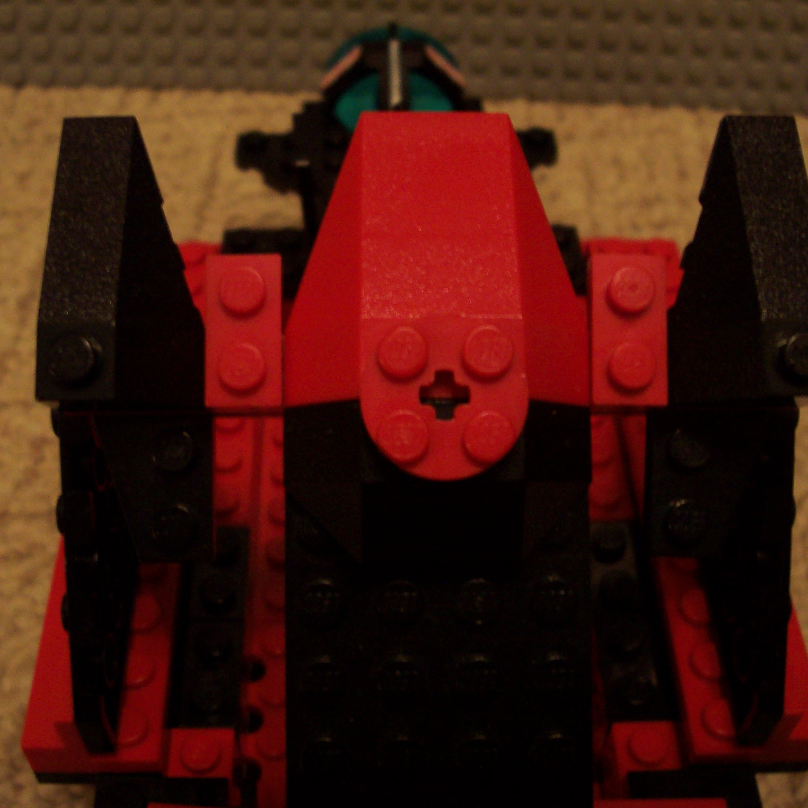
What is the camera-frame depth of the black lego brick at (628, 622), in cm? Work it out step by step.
Edge pixels: (612, 523), (641, 720)
Actual size across the view: about 2.8 cm
Apparent size = sqrt((641 - 612)^2 + (720 - 523)^2) = 199 px
Focal length: about 1150 px
Depth = focal length * actual size / apparent size = 1150 * 2.8 / 199 = 16.2 cm
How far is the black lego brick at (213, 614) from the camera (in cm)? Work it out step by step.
Edge pixels: (218, 527), (203, 727)
Actual size across the view: about 2.8 cm
Apparent size = sqrt((218 - 203)^2 + (727 - 527)^2) = 201 px
Depth = focal length * actual size / apparent size = 1150 * 2.8 / 201 = 16.0 cm
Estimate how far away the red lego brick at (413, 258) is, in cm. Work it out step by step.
Edge pixels: (284, 341), (588, 341)
Actual size across the view: about 3.1 cm
Apparent size = 588 - 284 = 304 px
Depth = focal length * actual size / apparent size = 1150 * 3.1 / 304 = 11.7 cm
